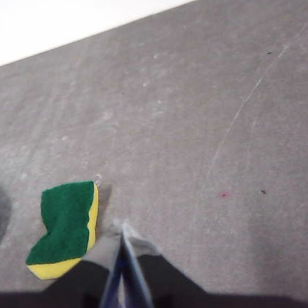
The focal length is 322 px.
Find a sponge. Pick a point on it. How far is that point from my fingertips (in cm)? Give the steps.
Where the fingertips would meet: at (122, 230), depth ≈ 13.4 cm
Sponge: at (66, 225), depth ≈ 34.0 cm
Forward = object depth − fingertip depth = 34.0 − 13.4 = 20.6 cm
Right of the fingertips ≈ -5.8 cm
Down from the fingertips ≈ 3.4 cm
Distance = √(forward² + right² + down²) = √(20.6² + (-5.8)² + 3.4²) = 21.7 cm
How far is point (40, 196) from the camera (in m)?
0.436
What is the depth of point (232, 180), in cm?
34.2
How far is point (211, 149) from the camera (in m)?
0.382
